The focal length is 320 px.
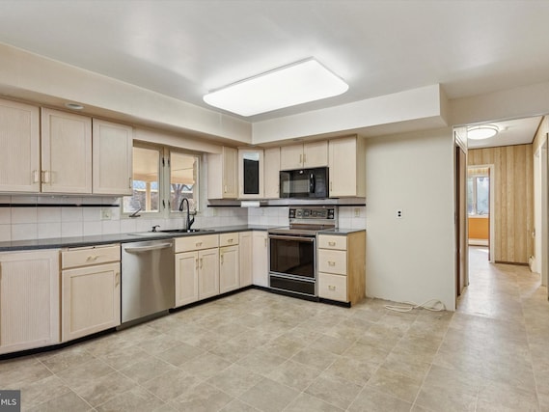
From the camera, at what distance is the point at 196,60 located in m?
2.46

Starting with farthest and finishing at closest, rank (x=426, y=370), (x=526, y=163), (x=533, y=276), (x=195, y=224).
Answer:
1. (x=526, y=163)
2. (x=533, y=276)
3. (x=195, y=224)
4. (x=426, y=370)

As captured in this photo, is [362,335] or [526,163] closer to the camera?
[362,335]

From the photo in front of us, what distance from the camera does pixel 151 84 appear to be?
292 cm

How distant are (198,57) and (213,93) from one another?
0.32m

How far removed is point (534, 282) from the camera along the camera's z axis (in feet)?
16.2

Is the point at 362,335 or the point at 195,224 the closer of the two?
the point at 362,335

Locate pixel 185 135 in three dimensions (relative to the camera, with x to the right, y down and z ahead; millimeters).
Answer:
(-1076, -850, 3809)

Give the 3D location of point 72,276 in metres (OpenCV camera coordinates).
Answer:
(-1.68, 0.59, 2.59)

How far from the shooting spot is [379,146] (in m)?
3.98

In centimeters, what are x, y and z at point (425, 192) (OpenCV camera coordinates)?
(171, -15, 369)

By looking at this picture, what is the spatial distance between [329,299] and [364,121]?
6.79 ft

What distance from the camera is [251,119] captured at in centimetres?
414

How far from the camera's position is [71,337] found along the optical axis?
8.45 feet

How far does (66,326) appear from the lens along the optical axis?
2543 mm

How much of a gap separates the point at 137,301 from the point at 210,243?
1077mm

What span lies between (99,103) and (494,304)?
4.71 m

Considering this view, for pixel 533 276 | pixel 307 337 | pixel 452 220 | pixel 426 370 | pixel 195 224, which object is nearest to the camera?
pixel 426 370

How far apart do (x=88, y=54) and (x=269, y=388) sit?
8.88 feet

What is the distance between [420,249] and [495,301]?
121 cm

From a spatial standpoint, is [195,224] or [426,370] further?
[195,224]

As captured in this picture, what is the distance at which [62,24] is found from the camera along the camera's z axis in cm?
195

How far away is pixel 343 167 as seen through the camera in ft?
12.7
